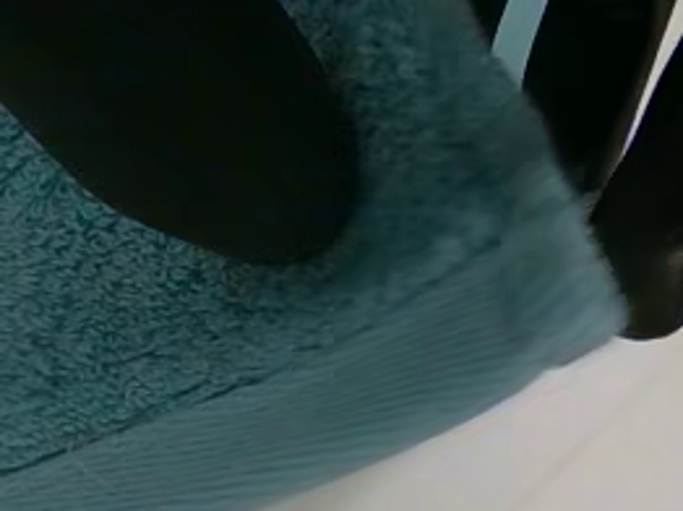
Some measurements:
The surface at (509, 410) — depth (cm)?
Roughly 28.9 centimetres from the viewpoint.
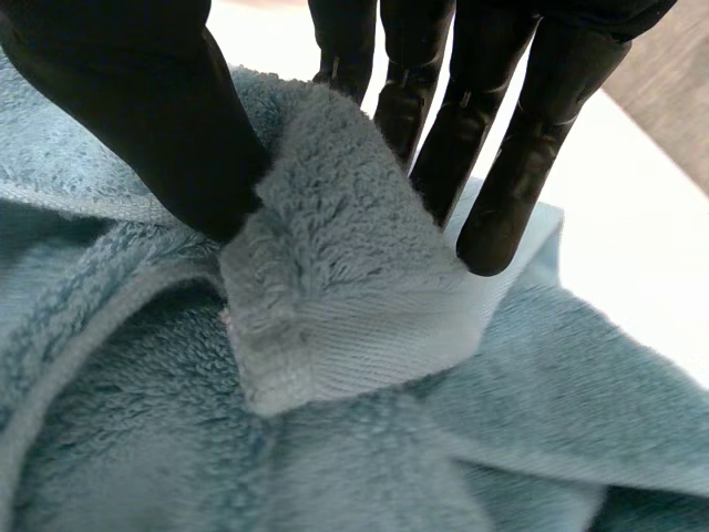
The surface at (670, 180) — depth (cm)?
Roughly 55.7 centimetres from the viewpoint.
